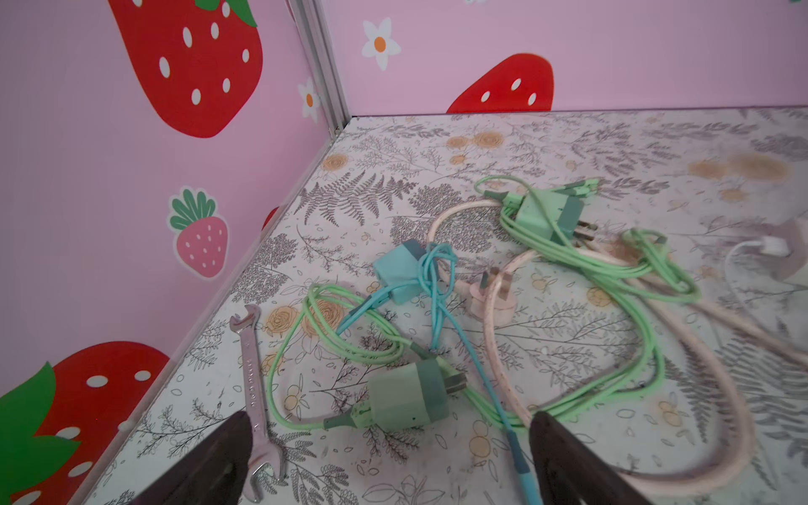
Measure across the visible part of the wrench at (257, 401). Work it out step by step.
Real size: about 13.2 cm
Edge pixels: (250, 304), (263, 472)
Apparent size = sqrt((263 - 250)^2 + (472 - 304)^2) = 169 px
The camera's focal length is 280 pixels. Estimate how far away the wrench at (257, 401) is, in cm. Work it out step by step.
Distance from the camera = focal length * real size / apparent size = 280 * 13.2 / 169 = 21.9 cm
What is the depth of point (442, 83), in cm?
44.6
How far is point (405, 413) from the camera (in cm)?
16.8
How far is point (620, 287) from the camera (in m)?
0.20
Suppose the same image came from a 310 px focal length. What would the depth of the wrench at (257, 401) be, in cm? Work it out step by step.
Distance from the camera = focal length * real size / apparent size = 310 * 13.2 / 169 = 24.2 cm
